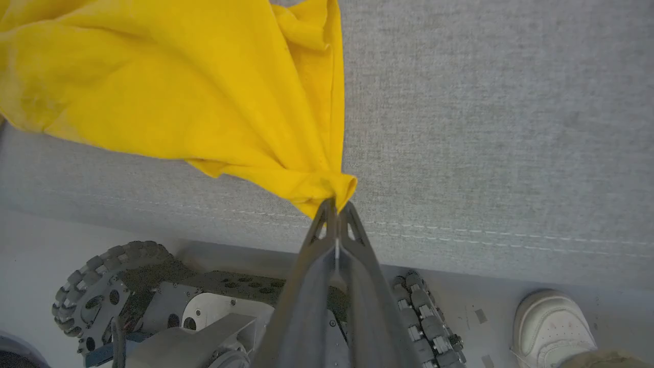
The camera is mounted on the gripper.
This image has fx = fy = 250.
Guess how far the garment at [204, 87] is from the lens. Answer: 13.4 cm
Is the spot at [103, 108] less than 33 cm away from where the picture was taken? Answer: yes
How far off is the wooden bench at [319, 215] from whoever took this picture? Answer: The camera can't see the wooden bench from here.
Say the depth of the spot at [277, 128]. Answer: 12.4 cm
